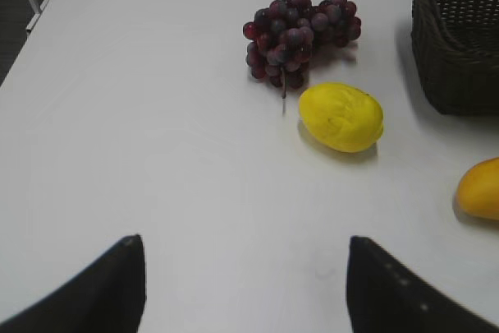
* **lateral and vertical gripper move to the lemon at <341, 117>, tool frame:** Right by 0.093 meters; down by 0.024 meters
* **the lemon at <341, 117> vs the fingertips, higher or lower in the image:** Higher
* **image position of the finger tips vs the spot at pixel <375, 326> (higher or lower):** Higher
